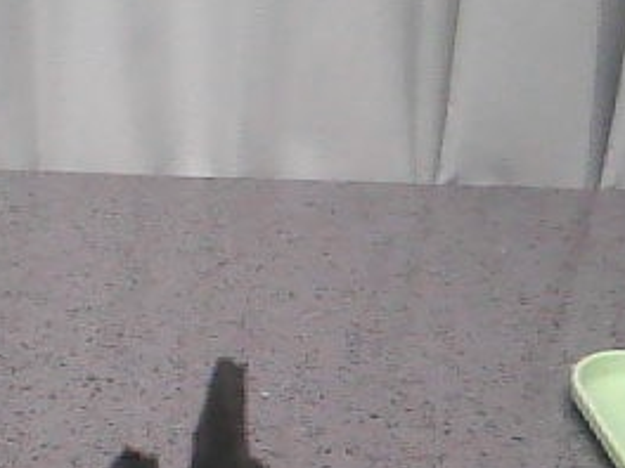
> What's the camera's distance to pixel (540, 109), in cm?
roughly 76.4 cm
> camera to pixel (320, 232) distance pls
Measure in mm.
roughly 689 mm
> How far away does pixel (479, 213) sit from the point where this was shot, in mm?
roughly 741 mm
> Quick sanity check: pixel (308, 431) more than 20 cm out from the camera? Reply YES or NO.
YES
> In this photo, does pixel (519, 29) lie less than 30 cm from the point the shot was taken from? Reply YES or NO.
NO
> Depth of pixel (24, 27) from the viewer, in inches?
roughly 27.3 in
